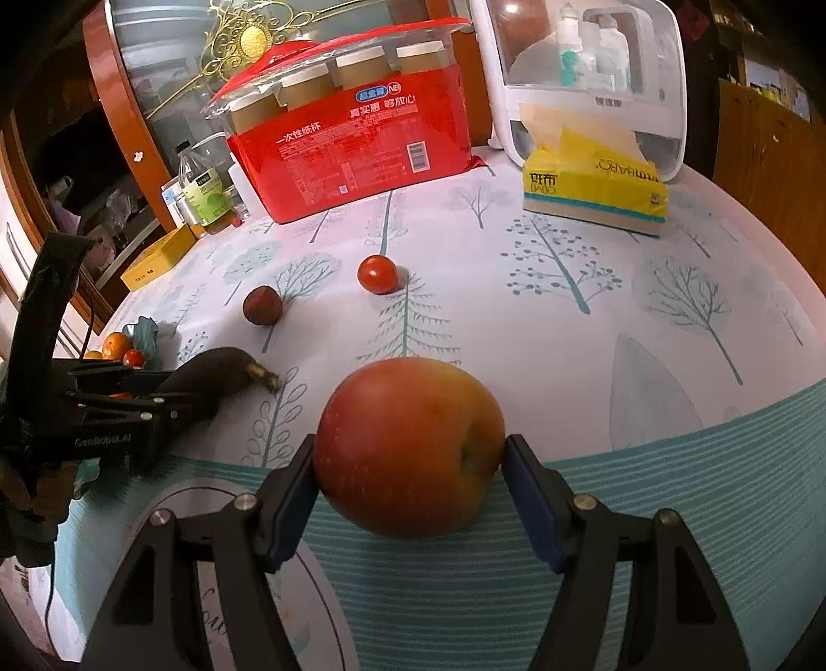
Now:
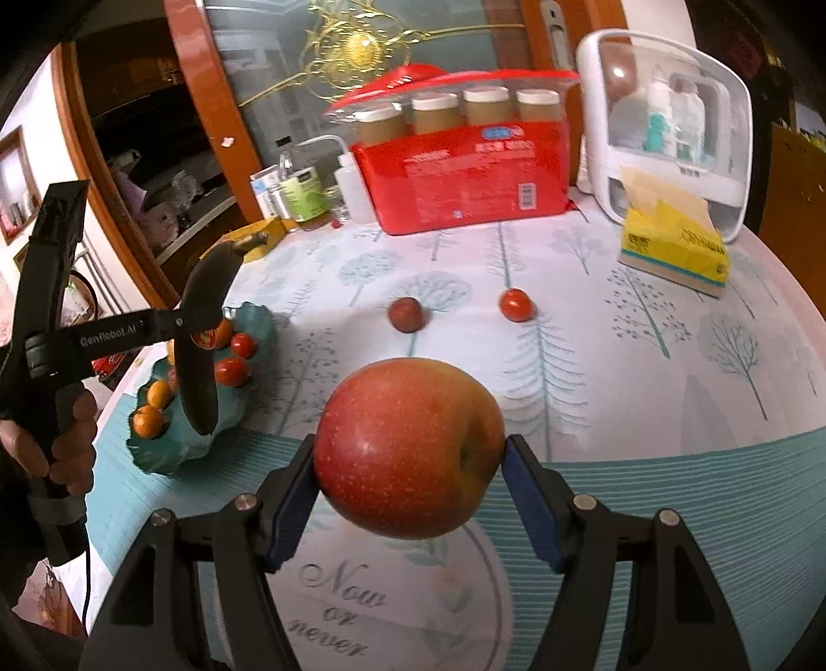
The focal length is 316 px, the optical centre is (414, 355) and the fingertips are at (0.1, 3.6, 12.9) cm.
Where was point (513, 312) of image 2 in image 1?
[374, 283]
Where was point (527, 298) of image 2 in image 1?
[392, 264]
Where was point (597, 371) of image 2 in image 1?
[483, 342]
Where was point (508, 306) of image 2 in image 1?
[368, 277]
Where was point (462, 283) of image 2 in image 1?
[333, 261]
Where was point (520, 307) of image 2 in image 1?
[382, 276]
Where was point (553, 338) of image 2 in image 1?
[423, 308]
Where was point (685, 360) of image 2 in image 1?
[613, 314]
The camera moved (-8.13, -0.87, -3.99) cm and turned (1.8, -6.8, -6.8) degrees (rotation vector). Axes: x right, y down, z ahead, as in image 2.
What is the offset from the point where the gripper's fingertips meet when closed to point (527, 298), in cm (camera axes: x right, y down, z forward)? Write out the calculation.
In image 1: (392, 264)
Lens distortion: too large to triangulate
Depth by eye ≈ 25.4 cm
Right of the camera ≈ 9.6 cm
Down from the camera ≈ -4.8 cm
From the fingertips = (right, down, depth) − fingertips = (9.6, -4.8, 25.4) − (0.1, 3.6, 12.9) = (9.5, -8.4, 12.5) cm
Between the fingers? no
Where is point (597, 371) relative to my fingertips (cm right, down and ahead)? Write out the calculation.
In image 1: (483, 342)
Lens distortion: too large to triangulate
Depth by eye ≈ 21.2 cm
Right of the camera ≈ 14.0 cm
Down from the camera ≈ 1.3 cm
From the fingertips = (right, down, depth) − fingertips = (14.0, 1.3, 21.2) − (0.1, 3.6, 12.9) = (13.9, -2.3, 8.3) cm
Between the fingers? no
